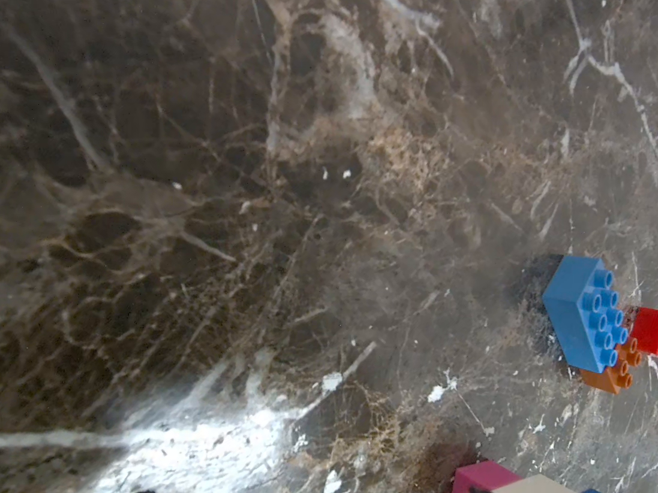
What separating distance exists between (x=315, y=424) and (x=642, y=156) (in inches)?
11.77

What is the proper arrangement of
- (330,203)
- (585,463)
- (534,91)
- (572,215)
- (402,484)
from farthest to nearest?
(585,463), (572,215), (534,91), (402,484), (330,203)

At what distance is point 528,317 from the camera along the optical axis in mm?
226

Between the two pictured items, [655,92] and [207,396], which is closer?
[207,396]

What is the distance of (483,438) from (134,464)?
0.579 feet

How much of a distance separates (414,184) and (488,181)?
0.165 feet

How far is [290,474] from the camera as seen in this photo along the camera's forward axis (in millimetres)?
136

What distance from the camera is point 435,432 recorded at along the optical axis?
0.185 metres

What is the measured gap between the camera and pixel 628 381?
264 millimetres

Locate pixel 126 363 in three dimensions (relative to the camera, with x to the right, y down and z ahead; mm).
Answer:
(-54, 29, 102)

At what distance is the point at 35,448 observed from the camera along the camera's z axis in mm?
91

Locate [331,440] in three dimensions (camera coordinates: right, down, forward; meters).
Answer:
(0.001, 0.069, 0.147)

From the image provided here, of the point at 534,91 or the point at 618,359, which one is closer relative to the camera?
the point at 534,91

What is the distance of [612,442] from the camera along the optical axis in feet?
1.075

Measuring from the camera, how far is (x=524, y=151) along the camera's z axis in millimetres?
209

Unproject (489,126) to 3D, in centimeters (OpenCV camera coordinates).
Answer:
(7.2, -5.0, 19.0)

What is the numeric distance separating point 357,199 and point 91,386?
99 millimetres

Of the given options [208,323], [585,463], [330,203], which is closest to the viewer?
[208,323]

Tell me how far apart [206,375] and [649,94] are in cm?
33.8

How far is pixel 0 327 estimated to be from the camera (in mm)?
86

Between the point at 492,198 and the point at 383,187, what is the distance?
0.070 metres

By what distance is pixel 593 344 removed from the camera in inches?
9.25

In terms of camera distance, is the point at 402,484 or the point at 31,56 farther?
the point at 402,484
